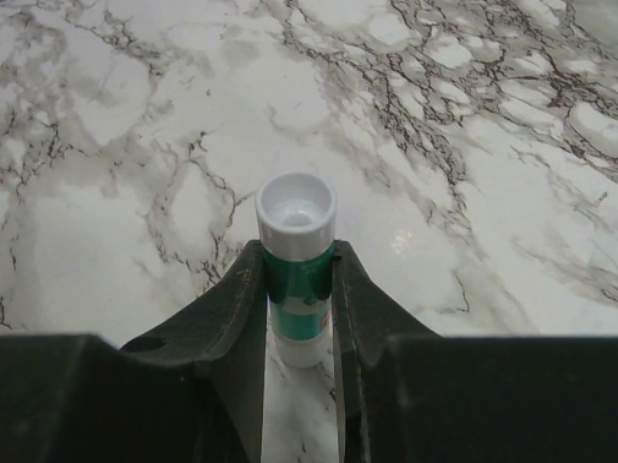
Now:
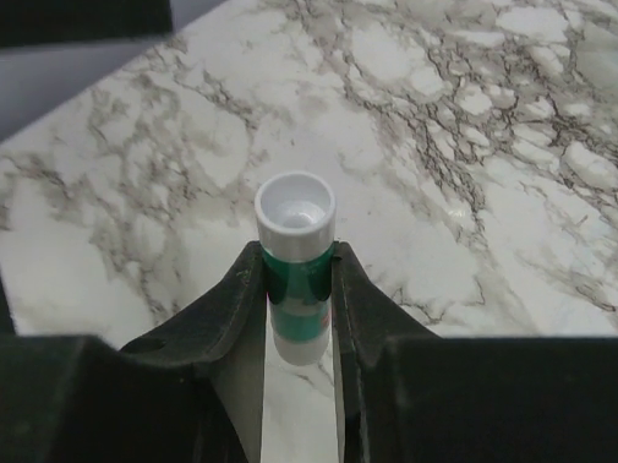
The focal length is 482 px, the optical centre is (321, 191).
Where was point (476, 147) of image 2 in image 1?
[453, 105]
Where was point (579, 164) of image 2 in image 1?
[589, 129]
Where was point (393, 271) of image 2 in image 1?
hidden
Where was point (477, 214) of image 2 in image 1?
[456, 188]
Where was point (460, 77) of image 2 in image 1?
[431, 27]
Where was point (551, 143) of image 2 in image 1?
[550, 103]
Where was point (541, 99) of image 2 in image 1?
[534, 54]
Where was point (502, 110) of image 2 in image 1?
[485, 64]
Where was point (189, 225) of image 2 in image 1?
[46, 193]
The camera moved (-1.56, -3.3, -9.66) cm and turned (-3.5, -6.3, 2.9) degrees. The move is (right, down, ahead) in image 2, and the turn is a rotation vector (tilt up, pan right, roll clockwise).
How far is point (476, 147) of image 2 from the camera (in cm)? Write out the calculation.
In image 1: (453, 105)
Lens distortion: small
With the camera's turn undone = (453, 105) rotated by (3.5, 6.3, -2.9) degrees = (509, 62)
Parallax in y = 62 − 147 = -85 px
Pixels from centre = 62 − 191 = -129 px
Depth = (focal length × move down − pixels from centre × move ahead) ÷ parallax = (482 × (-3.3) − (-129) × (-9.66)) ÷ (-85) = (-1590.6 − 1246.14) ÷ (-85) = -2836.74 ÷ (-85) = 33.4 cm
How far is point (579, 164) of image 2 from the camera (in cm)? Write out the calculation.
In image 1: (589, 129)
Lens distortion: small
With the camera's turn undone = (589, 129) rotated by (3.5, 6.3, -2.9) degrees = (662, 77)
Parallax in y = 77 − 164 = -87 px
Pixels from centre = 77 − 191 = -114 px
Depth = (focal length × move down − pixels from centre × move ahead) ÷ parallax = (482 × (-3.3) − (-114) × (-9.66)) ÷ (-87) = (-1590.6 − 1101.24) ÷ (-87) = -2691.84 ÷ (-87) = 30.9 cm
